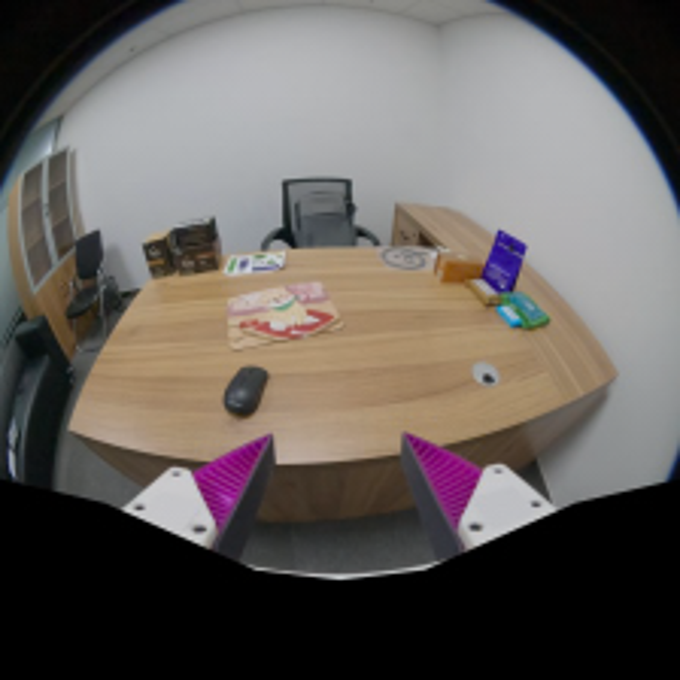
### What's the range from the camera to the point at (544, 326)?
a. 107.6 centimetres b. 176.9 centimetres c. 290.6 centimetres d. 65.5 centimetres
d

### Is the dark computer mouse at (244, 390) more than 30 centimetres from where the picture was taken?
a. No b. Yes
b

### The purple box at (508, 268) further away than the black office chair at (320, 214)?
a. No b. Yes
a

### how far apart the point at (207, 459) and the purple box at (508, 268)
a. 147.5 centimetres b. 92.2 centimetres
b

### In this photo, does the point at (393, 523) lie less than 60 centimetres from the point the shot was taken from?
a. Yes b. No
b

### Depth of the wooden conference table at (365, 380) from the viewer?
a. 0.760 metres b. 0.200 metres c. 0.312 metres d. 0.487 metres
d

